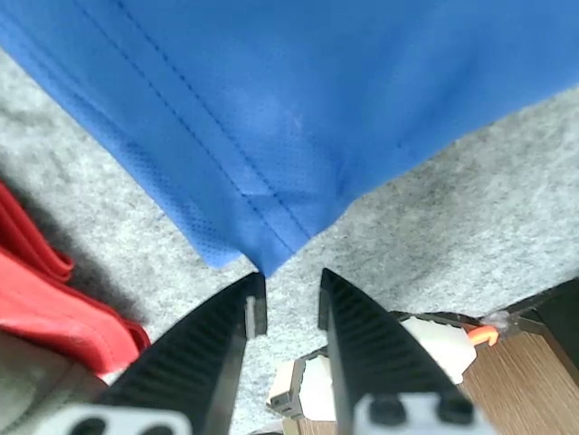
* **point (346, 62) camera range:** 0.11 m
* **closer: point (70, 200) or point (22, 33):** Point (22, 33)
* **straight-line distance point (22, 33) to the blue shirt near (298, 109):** 0.07 m
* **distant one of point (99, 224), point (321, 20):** Point (99, 224)
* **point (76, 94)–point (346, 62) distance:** 0.07 m
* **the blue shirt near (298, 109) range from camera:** 0.12 m
